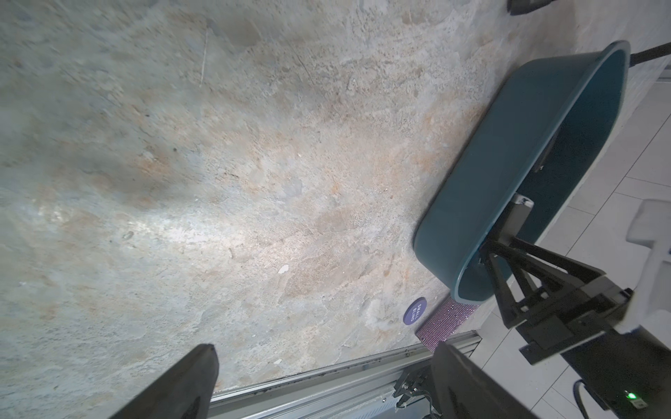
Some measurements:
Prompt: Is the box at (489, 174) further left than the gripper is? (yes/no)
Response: No.

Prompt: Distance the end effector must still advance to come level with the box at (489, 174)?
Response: Roughly 5.7 inches.

